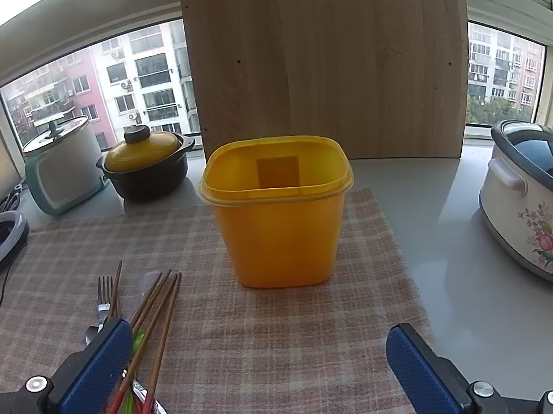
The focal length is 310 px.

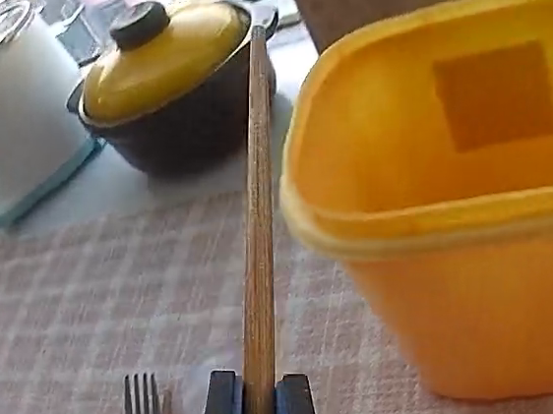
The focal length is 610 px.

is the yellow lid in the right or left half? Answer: left
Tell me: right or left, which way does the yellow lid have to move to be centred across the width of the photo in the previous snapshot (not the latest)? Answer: right
